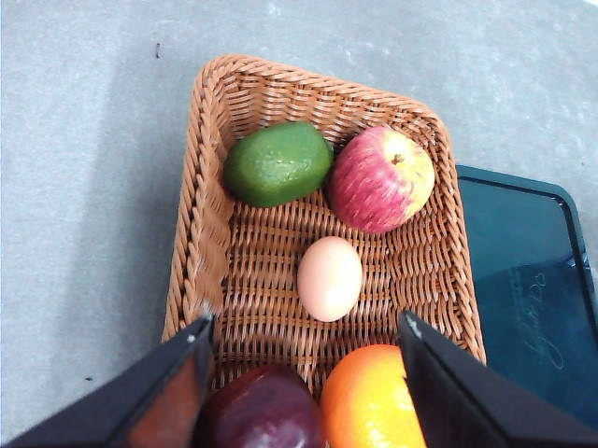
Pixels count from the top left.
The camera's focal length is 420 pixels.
Question: the apple located at (382, 178), width
(Unit: mm)
Answer: Something like 69mm.

Question: From the basket located at (234, 271), how far is the apple located at (382, 178) in mm?
Answer: I'd say 119mm.

Question: The egg located at (329, 278): how wide in mm?
Answer: It measures about 43mm.

